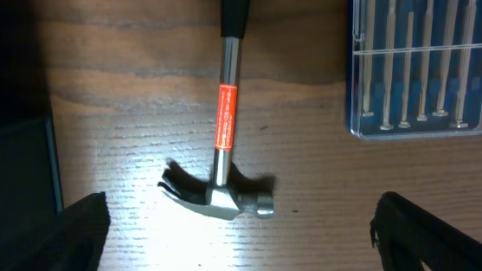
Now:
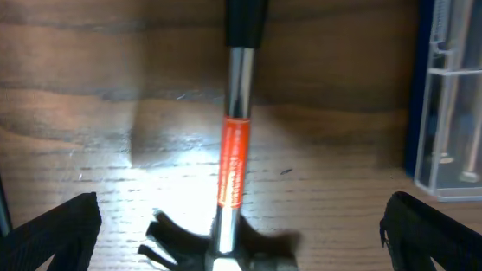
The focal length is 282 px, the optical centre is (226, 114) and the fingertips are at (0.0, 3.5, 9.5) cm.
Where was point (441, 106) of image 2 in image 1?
[361, 76]
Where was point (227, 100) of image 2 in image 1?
[221, 74]
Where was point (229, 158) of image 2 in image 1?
[223, 112]
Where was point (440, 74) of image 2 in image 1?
[358, 54]
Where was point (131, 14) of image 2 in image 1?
[157, 17]
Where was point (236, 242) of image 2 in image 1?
[228, 178]
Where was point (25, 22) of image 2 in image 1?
[84, 22]
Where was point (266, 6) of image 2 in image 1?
[248, 8]
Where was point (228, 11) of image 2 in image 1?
[222, 11]
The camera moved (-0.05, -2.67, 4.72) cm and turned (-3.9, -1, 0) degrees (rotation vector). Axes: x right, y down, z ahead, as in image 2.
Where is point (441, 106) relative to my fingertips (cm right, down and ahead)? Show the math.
In image 1: (361, 76)
Lens distortion: small
Corrected for the turn = (361, 76) rotated by (3.9, 1, 0) degrees = (369, 56)
Parallax in x = 369 - 441 = -72 px
Pixels from centre = 369 - 226 = 143 px
Depth = (focal length * move right - pixels from centre * move ahead) / parallax = (282 * (-0.05) - 143 * 4.72) / (-72) = (-14.1 - 674.96) / (-72) = -689.06 / (-72) = 9.6 cm
Right of the camera = (x - centre x) * depth / focal length = (441 - 226) * 9.6 / 282 = 7.3 cm
Down from the camera = (y - centre y) * depth / focal length = (106 - 114) * 9.6 / 282 = -0.3 cm
From the fingertips = (right, down, depth) - fingertips = (7.3, -0.3, 9.6) - (0.0, 3.5, 9.5) = (7.3, -3.8, 0.1) cm
If I closed now, would that point be between the fingertips? no
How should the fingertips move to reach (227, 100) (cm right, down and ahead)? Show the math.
In image 1: (221, 74)
Lens distortion: small
Corrected for the turn = (221, 74) rotated by (3.9, 1, 0) degrees = (226, 54)
Parallax in y = 54 - 100 = -46 px
Pixels from centre = 54 - 114 = -60 px
Depth = (focal length * move down - pixels from centre * move ahead) / parallax = (282 * (-2.67) - (-60) * 4.72) / (-46) = (-752.94 - (-283.2)) / (-46) = -469.74 / (-46) = 10.2 cm
Right of the camera = (x - centre x) * depth / focal length = (227 - 226) * 10.2 / 282 = 0.0 cm
Down from the camera = (y - centre y) * depth / focal length = (100 - 114) * 10.2 / 282 = -0.5 cm
From the fingertips = (right, down, depth) - fingertips = (0.0, -0.5, 10.2) - (0.0, 3.5, 9.5) = (0.0, -4.0, 0.7) cm
If I closed now, would that point be between the fingertips? no
